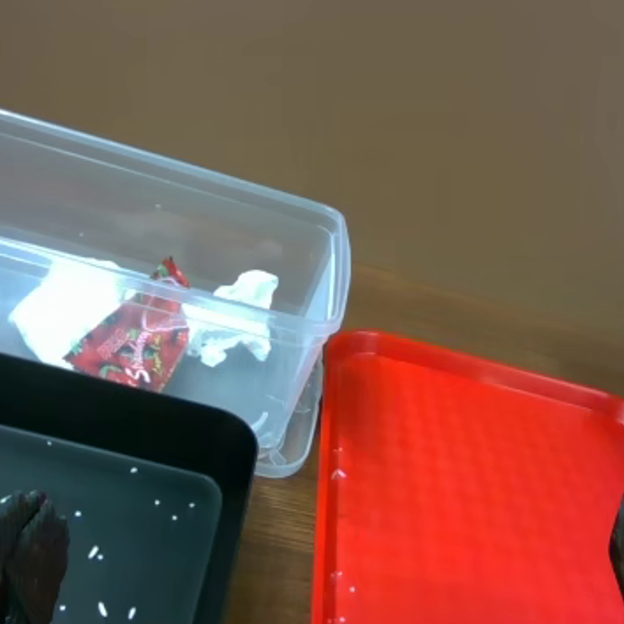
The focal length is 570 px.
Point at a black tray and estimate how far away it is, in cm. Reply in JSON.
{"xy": [140, 457], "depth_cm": 30.9}
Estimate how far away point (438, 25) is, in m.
0.518
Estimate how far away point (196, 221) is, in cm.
43.5
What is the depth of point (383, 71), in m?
0.536
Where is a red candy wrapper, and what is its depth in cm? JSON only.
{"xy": [133, 349], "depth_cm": 32.4}
